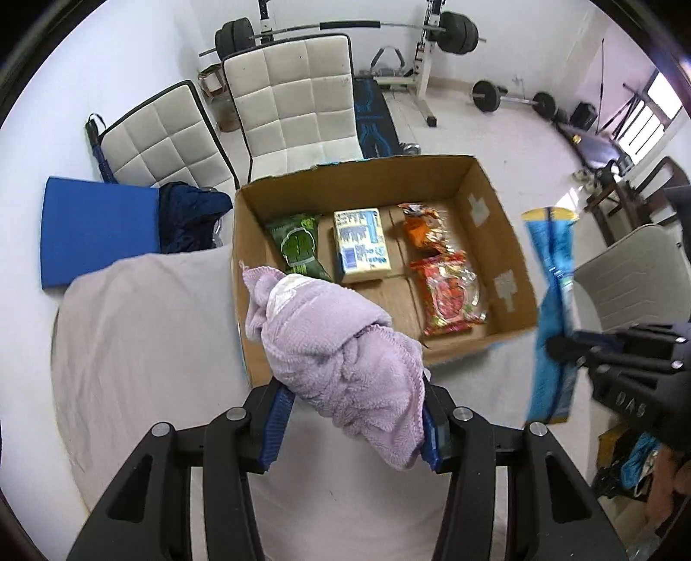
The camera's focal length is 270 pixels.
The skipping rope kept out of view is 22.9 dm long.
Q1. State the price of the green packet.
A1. Can't tell from the photo

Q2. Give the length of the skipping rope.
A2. 22.9 dm

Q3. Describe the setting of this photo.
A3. It is an indoor room with a cloth-covered table, chairs and weightlifting equipment.

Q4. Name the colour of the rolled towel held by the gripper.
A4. Light purple

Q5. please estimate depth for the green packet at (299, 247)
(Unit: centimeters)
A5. Somewhere near 33.9 cm.

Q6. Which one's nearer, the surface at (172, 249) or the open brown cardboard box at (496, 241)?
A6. The open brown cardboard box at (496, 241) is the nearer one.

